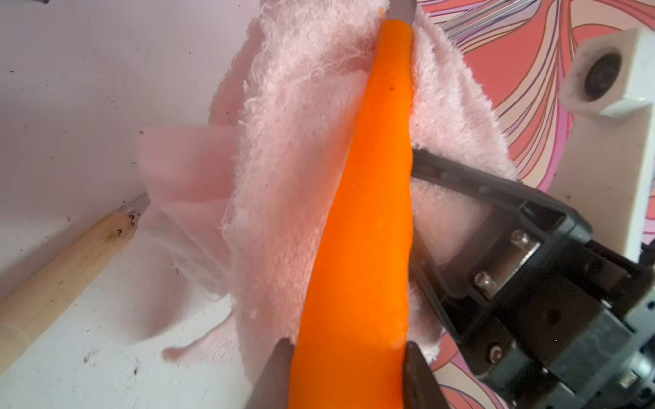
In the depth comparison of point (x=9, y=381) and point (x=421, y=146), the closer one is point (x=421, y=146).
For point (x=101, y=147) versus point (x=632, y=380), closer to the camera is point (x=632, y=380).
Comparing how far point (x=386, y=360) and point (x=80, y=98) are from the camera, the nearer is point (x=386, y=360).
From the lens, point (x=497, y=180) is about 12.4 cm away.
